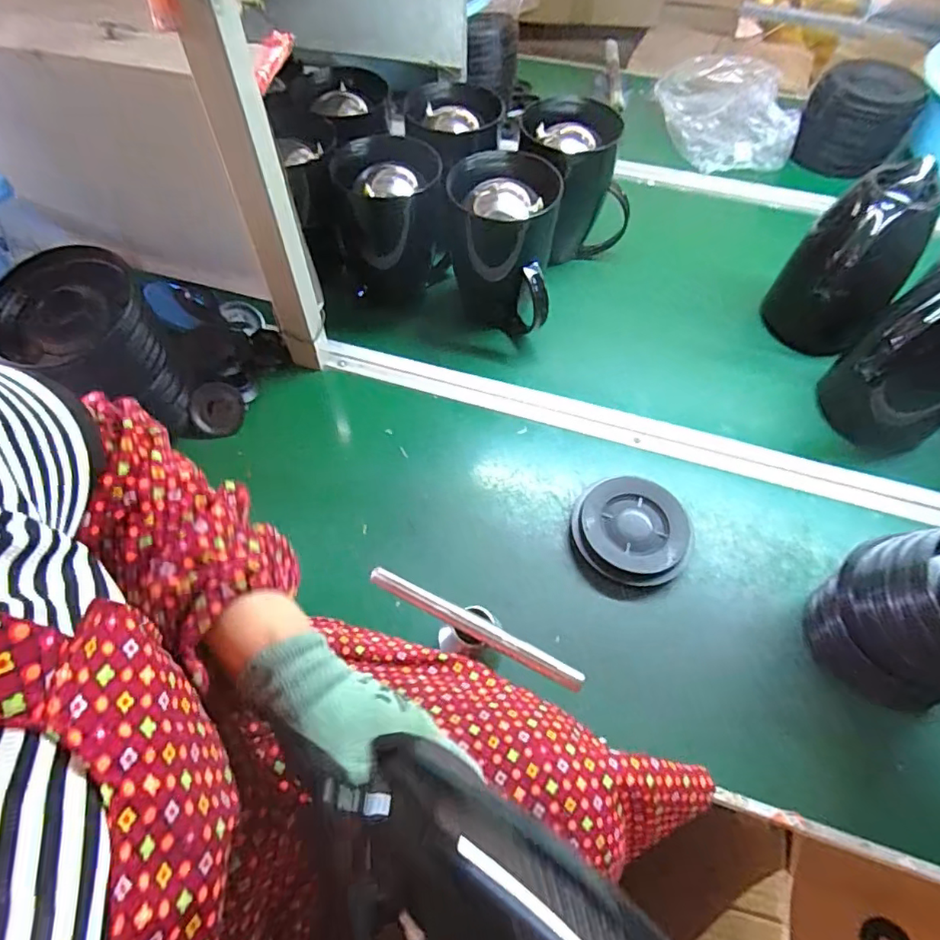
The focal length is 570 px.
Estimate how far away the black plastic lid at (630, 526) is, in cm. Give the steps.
Edge pixels: (568, 532), (692, 532)
True size ≈ 12.8 cm
Apparent size = 692 - 568 = 124 px
Distance = focal length * true size / apparent size = 570 * 12.8 / 124 = 58.8 cm
